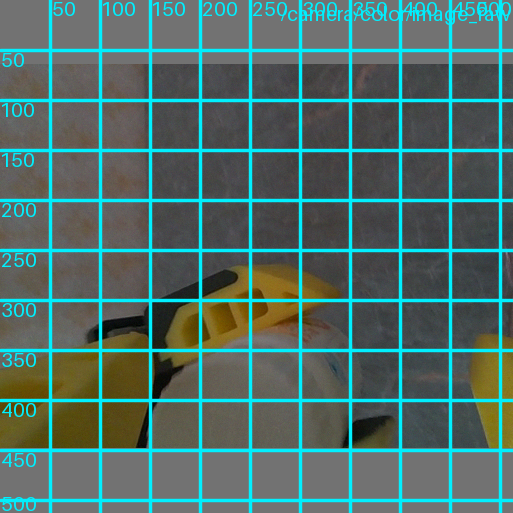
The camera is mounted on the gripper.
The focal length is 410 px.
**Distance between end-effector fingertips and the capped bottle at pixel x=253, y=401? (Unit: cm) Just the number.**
1.6

